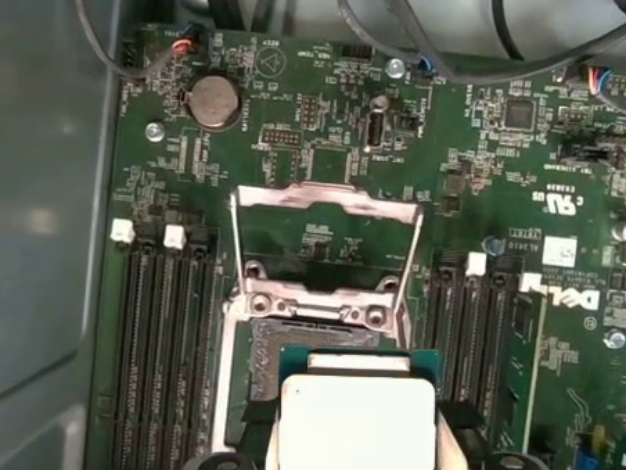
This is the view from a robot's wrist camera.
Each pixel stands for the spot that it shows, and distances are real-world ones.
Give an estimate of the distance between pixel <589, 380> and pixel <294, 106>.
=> About 17 cm.
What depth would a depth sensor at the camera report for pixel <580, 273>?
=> About 22 cm.
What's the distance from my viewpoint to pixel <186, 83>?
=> About 23 cm.
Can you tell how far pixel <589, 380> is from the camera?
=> About 22 cm.
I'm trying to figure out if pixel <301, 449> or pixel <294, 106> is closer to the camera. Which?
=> Pixel <301, 449>.
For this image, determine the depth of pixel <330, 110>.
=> About 22 cm.
